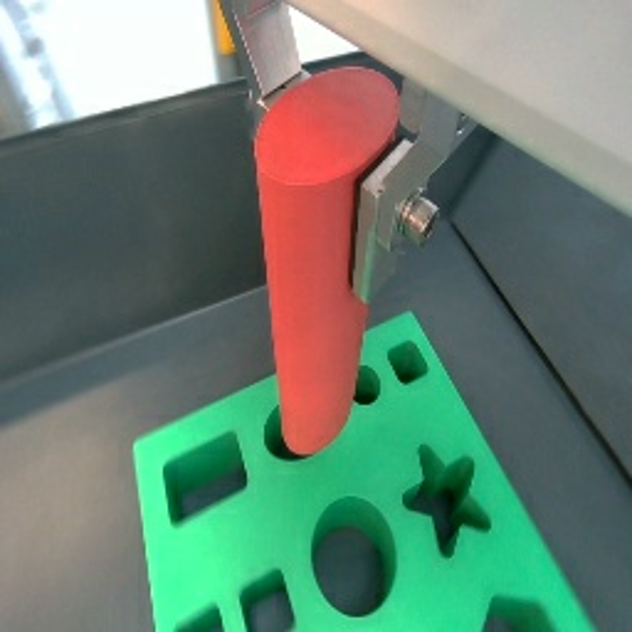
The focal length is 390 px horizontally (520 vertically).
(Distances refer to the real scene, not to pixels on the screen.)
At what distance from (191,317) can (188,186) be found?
0.325 ft

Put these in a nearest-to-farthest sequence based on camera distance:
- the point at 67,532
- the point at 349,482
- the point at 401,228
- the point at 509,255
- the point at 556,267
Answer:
the point at 401,228 → the point at 349,482 → the point at 67,532 → the point at 556,267 → the point at 509,255

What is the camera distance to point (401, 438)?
0.887ft

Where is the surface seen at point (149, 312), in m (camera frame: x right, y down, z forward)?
(-0.152, -0.002, 0.367)

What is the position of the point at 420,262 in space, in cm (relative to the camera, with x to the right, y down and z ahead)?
(12.2, -4.3, 42.0)

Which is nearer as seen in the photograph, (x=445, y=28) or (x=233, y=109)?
(x=445, y=28)

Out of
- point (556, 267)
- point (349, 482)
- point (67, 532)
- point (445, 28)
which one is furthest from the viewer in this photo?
point (556, 267)

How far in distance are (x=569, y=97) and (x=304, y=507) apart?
22.4cm

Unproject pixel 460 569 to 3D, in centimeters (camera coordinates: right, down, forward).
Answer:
(9.1, 11.5, 23.1)

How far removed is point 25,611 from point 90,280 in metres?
0.188

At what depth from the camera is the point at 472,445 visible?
0.268 m

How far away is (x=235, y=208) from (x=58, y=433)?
0.688ft

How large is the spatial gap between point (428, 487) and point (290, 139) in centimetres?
24.2

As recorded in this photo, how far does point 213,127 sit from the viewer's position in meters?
0.319

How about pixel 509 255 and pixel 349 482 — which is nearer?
pixel 349 482

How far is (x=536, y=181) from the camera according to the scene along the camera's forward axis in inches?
14.92

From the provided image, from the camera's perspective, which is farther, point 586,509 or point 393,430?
point 586,509

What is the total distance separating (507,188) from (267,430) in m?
0.310

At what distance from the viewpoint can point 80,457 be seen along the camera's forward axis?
1.023ft

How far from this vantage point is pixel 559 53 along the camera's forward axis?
62mm

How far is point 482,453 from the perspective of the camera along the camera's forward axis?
0.265 meters

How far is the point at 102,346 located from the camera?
362mm

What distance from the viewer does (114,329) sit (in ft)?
1.182
